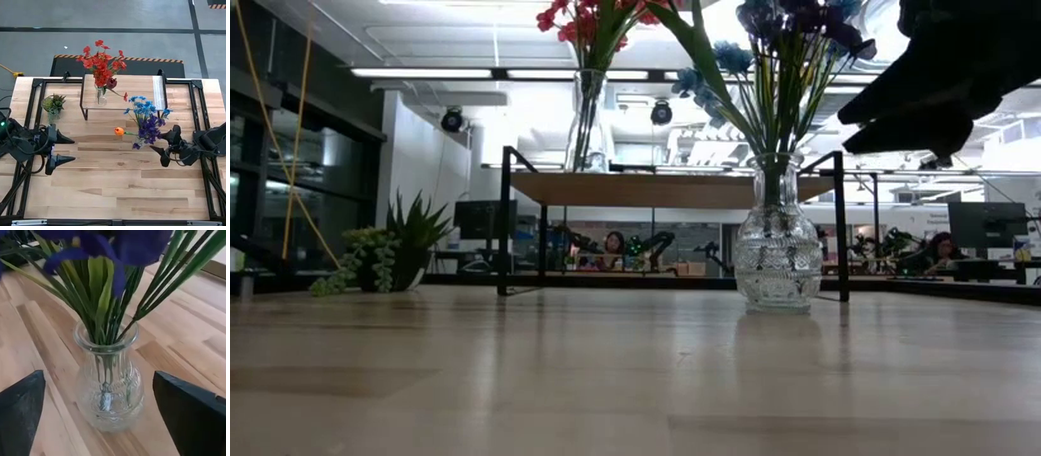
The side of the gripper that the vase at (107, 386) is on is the right.
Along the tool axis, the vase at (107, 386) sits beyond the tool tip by 5.9cm.
